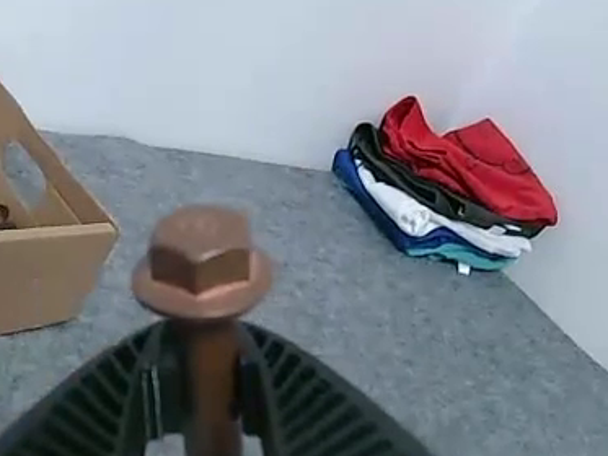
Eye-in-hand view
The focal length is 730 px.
Query: Estimate how far from the lens the surface at (x=413, y=18) is. (in metres) Reply in plain English.
Result: Roughly 0.697 meters from the viewpoint.
Query: Let me know the depth of the surface at (x=607, y=390). (in metres) Reply in plain English.
Result: I'd say 0.667 meters.
Query: Is the surface at (x=569, y=116) further away from the camera than the surface at (x=176, y=375)? True or false?
Result: true
Query: Estimate how far the surface at (x=607, y=390) lies from the surface at (x=569, y=116) in the physical scene. (in metres) Reply in plain English.
Result: 0.260 meters
Query: Camera distance of the surface at (x=494, y=188) in metres? Reply in plain English.
Result: Roughly 0.740 meters.
Query: How much distance separates the camera from the surface at (x=540, y=215) in metres? Reply in plain English.
Result: About 0.738 meters.
Query: Roughly how far is the surface at (x=494, y=188) from the surface at (x=540, y=215) in the actual scene in metres? Reply in plain English.
Result: Straight line: 0.051 meters.
Query: How far is the surface at (x=359, y=10) from where the picture was taken in metres? Reply in plain English.
Result: It's roughly 0.654 meters from the lens.
